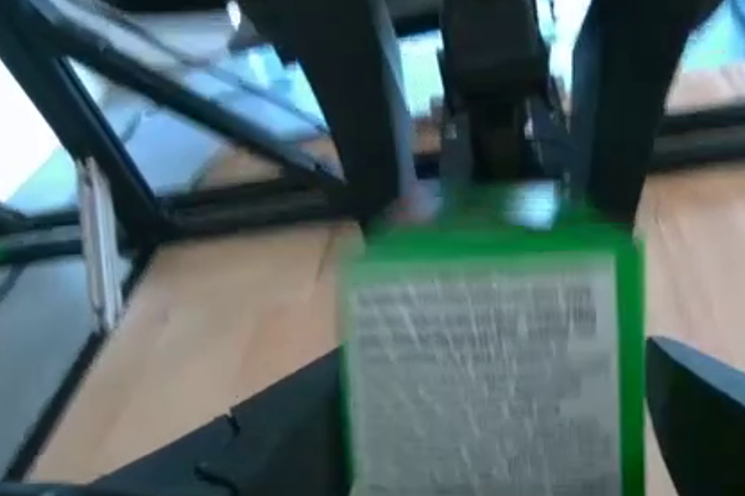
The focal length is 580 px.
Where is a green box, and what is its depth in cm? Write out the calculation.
Pixel: (493, 299)
Edge pixels: (347, 385), (644, 383)
Size in the image = √((644 − 347)² + (385 − 383)²) = 297 px
Physical size ≈ 3.9 cm
Distance from the camera = focal length × physical size / size in the image = 580 × 3.9 / 297 = 7.6 cm
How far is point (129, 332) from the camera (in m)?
0.506
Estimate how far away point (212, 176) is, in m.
0.642
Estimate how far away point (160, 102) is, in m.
0.480
